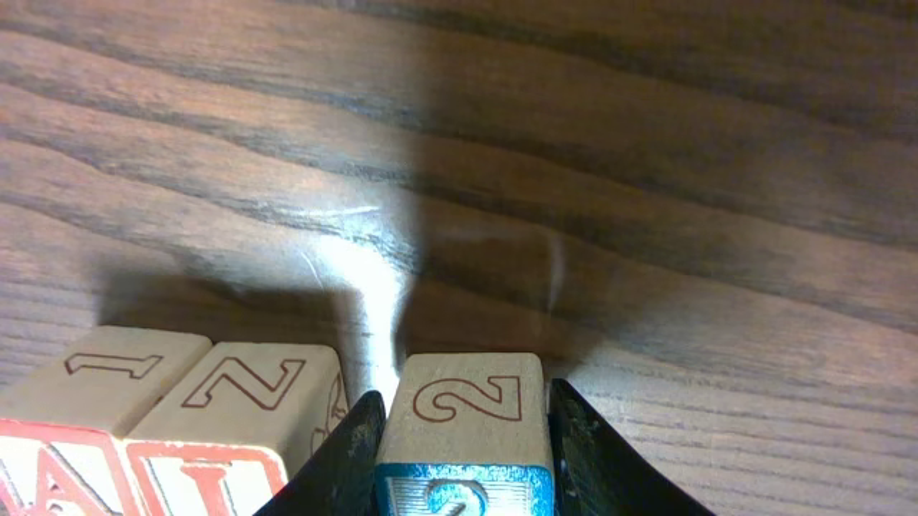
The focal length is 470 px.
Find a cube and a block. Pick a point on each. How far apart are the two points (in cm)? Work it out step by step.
Cube: at (244, 420), depth ~ 8.3 cm
Block: at (464, 460), depth ~ 7.6 cm
Difference in the image plane ~ 3.9 cm
Depth difference = 8.3 - 7.6 = 0.7 cm
Straight-line distance = sqrt(difference in the image plane**2 + depth difference**2) = sqrt(3.9**2 + 0.7**2) = 4.0 cm
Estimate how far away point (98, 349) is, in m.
0.100
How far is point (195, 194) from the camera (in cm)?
9.3
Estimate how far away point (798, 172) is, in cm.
8.0
